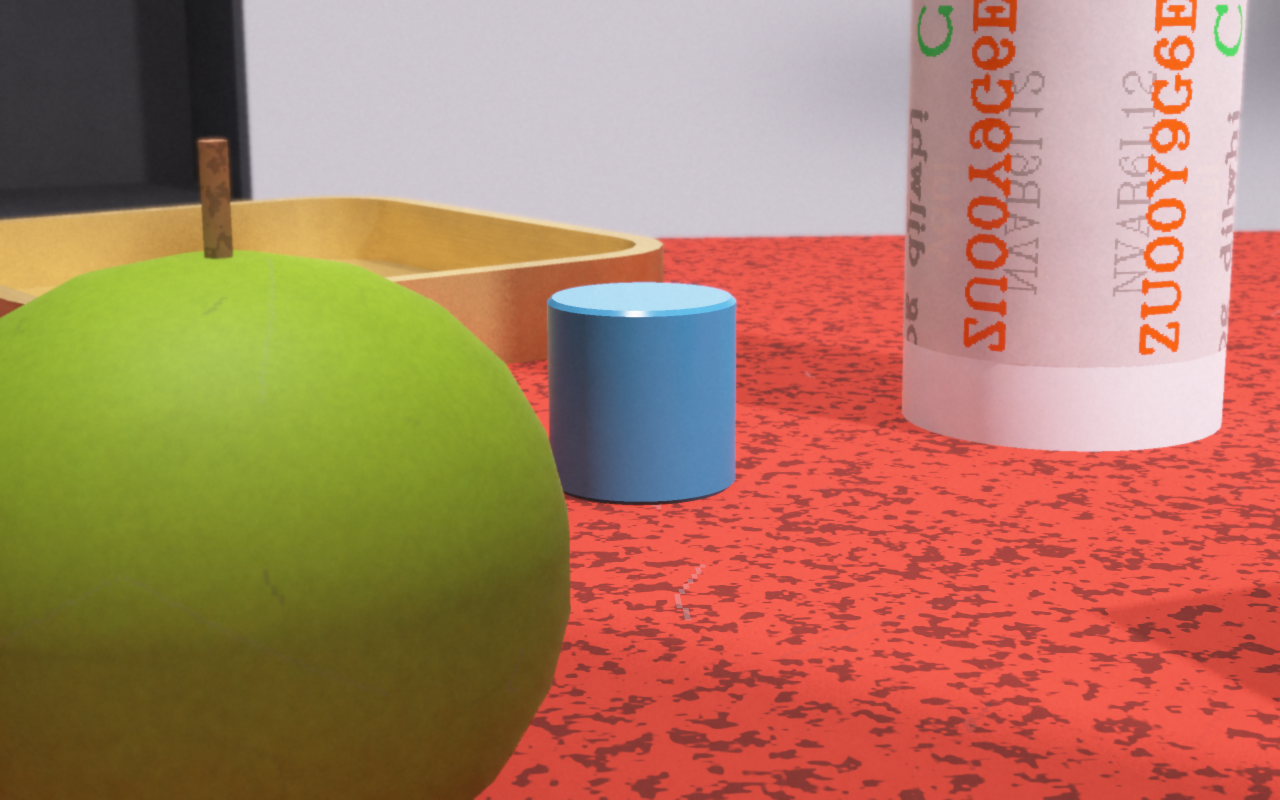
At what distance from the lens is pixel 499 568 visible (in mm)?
158

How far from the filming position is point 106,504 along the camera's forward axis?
146 mm

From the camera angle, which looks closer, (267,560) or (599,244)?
(267,560)

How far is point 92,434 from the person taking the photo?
0.485 ft

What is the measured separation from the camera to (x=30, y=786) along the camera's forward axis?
0.496ft

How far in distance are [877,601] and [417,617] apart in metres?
0.114

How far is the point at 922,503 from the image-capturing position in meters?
0.302

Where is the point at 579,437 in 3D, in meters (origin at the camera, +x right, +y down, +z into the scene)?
(-0.010, 0.006, 0.303)

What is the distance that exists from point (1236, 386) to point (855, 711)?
7.91 inches

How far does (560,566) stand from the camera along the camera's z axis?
0.556ft

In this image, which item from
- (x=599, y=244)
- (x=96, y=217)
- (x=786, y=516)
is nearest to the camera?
(x=786, y=516)

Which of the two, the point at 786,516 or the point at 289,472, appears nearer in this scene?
the point at 289,472

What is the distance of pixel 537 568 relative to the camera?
163 millimetres

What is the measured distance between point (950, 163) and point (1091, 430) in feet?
0.173

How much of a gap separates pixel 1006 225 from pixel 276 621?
21.1 centimetres

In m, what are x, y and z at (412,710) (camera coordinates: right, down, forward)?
(-0.018, 0.025, 0.153)

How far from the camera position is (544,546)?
16.4cm
